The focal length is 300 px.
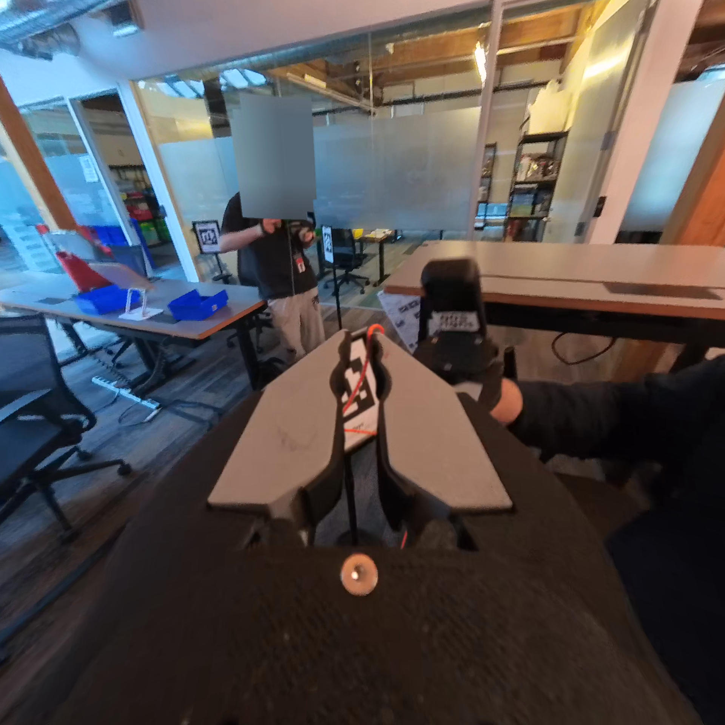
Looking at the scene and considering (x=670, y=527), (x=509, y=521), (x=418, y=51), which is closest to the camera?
(x=509, y=521)

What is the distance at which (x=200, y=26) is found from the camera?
282.6cm

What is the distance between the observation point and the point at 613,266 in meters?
1.112

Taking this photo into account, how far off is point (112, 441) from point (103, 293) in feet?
3.313

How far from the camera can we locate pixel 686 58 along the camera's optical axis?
12.908 feet

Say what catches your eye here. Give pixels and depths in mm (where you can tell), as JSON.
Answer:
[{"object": "long table", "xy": [569, 270], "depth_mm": 1092}, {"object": "person", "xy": [282, 270], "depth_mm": 1949}, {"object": "office chair", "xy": [27, 392]}, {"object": "string", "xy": [363, 374]}]

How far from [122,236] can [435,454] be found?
6454 mm

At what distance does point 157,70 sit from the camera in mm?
3177

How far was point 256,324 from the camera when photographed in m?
3.101

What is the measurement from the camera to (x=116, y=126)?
4079 mm

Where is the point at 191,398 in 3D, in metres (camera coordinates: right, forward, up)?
(-1.372, 2.437, -0.286)

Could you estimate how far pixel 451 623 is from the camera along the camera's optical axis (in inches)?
1.76

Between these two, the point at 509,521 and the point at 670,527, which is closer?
the point at 509,521

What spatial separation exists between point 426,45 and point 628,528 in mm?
5758

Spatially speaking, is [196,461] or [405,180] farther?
[405,180]

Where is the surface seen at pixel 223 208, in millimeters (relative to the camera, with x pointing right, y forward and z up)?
(-1734, 3790, 1922)

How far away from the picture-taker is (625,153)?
2237mm

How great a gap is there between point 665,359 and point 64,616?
3.858 m
